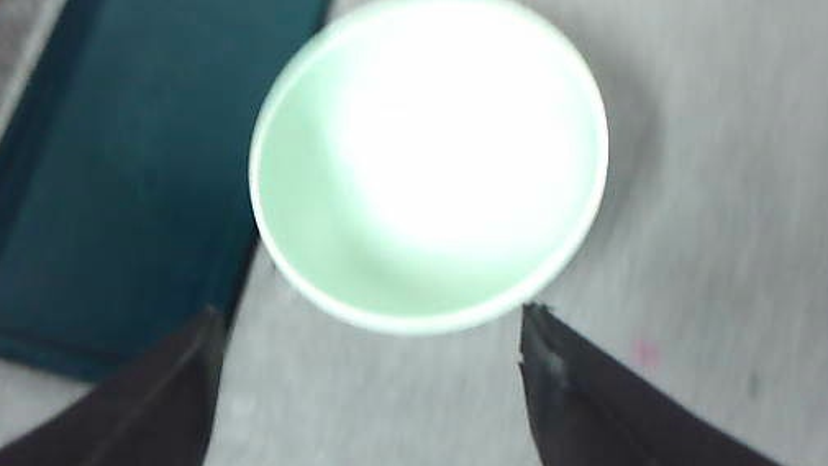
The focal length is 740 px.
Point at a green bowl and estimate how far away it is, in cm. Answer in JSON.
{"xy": [428, 156], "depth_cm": 33.7}
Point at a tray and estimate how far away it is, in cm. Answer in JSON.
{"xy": [143, 132], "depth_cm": 37.7}
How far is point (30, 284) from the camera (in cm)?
36.2
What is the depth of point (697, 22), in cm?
32.3
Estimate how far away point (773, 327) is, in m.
0.271
